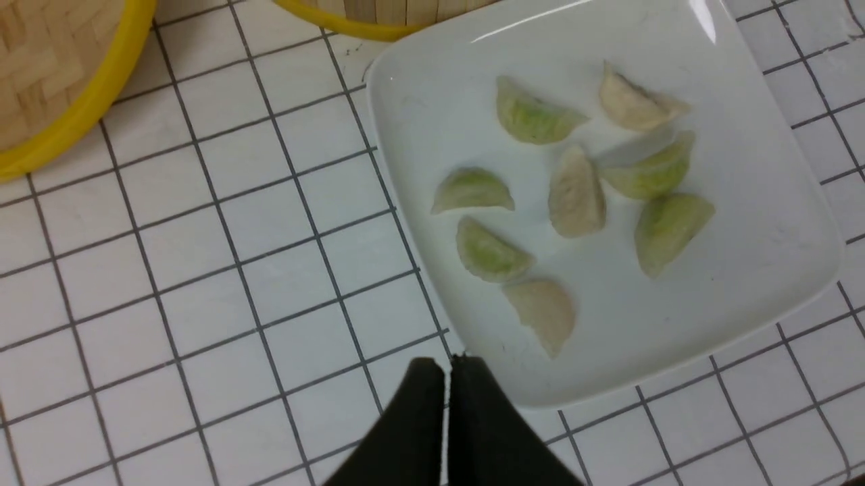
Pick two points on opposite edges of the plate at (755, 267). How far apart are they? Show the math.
Real size ≈ 23.4 cm
Edge pixels: (417, 250), (778, 108)
Size in the image = √((778 - 417)² + (250 - 108)²) = 388 px
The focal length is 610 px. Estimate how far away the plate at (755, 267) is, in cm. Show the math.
Distance from the camera = focal length × real size / size in the image = 610 × 23.4 / 388 = 36.8 cm
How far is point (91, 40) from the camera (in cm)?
32.9
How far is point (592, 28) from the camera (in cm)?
38.6
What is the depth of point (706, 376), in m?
0.359
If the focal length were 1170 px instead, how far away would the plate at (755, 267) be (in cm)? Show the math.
Distance from the camera = focal length × real size / size in the image = 1170 × 23.4 / 388 = 70.6 cm
